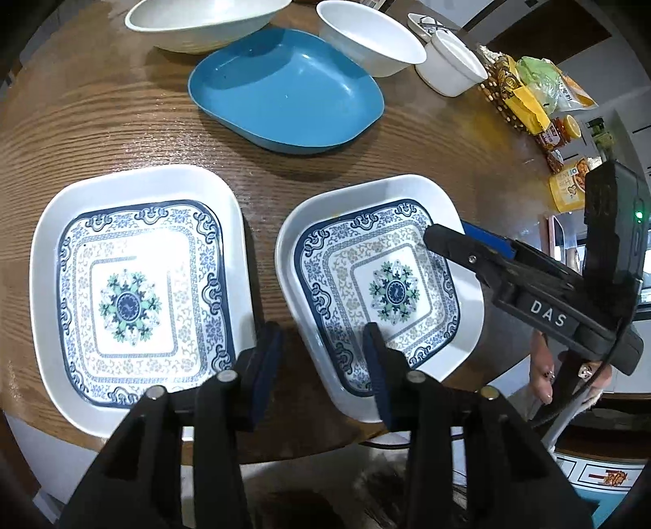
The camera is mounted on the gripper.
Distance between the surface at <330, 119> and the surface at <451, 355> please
Approx. 8.1 inches

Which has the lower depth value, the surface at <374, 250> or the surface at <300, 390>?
The surface at <300, 390>

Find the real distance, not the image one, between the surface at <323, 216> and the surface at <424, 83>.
Approx. 9.5 inches

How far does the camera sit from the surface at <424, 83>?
Approx. 9.0 inches

